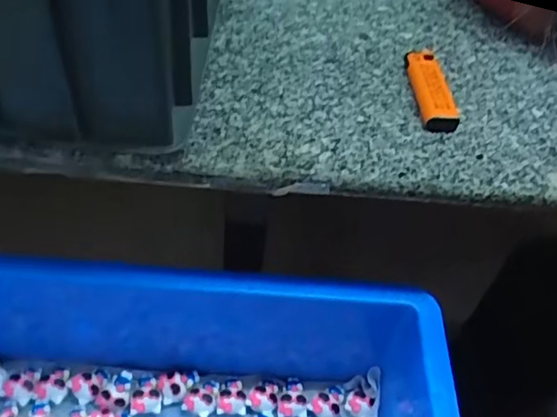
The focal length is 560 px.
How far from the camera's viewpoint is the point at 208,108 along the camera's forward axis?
38.1 centimetres

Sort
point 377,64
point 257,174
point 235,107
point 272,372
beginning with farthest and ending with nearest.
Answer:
point 272,372 → point 377,64 → point 235,107 → point 257,174

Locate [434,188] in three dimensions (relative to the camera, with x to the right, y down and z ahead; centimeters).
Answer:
(9.8, -1.3, 35.5)

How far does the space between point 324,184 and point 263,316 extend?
8.22 inches

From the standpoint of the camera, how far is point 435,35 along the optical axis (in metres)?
0.468

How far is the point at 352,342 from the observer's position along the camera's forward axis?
0.504 meters

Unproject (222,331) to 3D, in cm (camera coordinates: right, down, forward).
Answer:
(-5.2, 11.4, 51.9)

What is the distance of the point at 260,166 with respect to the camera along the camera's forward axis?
35.2 centimetres

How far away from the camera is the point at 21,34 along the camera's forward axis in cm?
29.4

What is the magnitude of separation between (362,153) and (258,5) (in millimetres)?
183

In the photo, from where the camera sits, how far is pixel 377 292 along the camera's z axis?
0.418m

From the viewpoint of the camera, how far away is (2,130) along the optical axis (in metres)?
0.336

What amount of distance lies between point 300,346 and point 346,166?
0.208 metres

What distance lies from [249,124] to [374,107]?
0.302ft

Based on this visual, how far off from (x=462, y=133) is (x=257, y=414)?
284mm

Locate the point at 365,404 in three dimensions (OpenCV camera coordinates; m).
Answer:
(0.075, 0.169, 0.485)

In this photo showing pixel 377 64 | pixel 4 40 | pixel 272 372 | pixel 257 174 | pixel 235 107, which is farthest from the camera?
pixel 272 372

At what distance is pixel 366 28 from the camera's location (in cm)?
46.5

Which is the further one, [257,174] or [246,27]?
[246,27]

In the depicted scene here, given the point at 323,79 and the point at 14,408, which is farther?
the point at 14,408

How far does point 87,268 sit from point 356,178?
8.08 inches

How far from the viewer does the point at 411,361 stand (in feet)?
1.472

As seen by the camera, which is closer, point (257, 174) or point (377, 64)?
point (257, 174)
